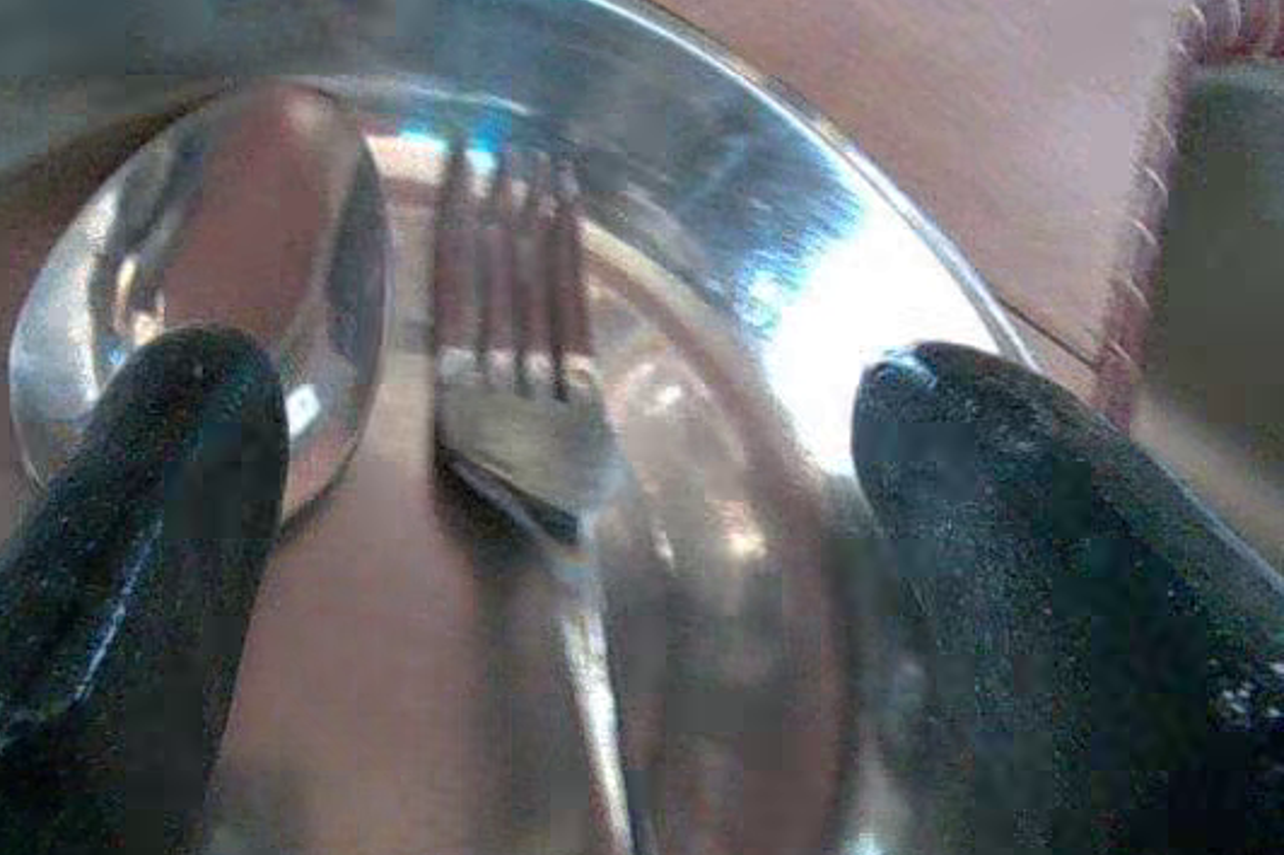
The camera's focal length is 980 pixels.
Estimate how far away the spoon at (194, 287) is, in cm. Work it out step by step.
Physical size ≈ 4.4 cm
Endpoints: (43, 266), (385, 314)
Size in pixels = sqrt((385 - 43)^2 + (314 - 266)^2) = 345 px
Distance from the camera = focal length * physical size / size in pixels = 980 * 4.4 / 345 = 12.5 cm
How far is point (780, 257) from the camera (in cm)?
15.6
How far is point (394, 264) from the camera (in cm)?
14.6
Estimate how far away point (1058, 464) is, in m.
0.07
